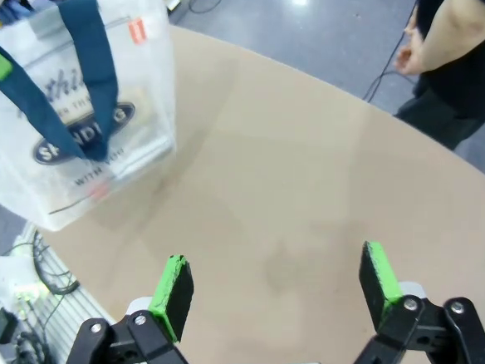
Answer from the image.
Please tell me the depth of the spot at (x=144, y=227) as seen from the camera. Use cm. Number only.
57
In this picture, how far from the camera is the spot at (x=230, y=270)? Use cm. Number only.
50
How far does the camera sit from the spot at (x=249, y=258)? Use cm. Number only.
50
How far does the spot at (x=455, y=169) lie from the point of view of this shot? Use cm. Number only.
45
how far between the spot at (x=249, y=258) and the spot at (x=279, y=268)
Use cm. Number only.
5
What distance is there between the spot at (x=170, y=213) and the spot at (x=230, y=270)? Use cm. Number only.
16
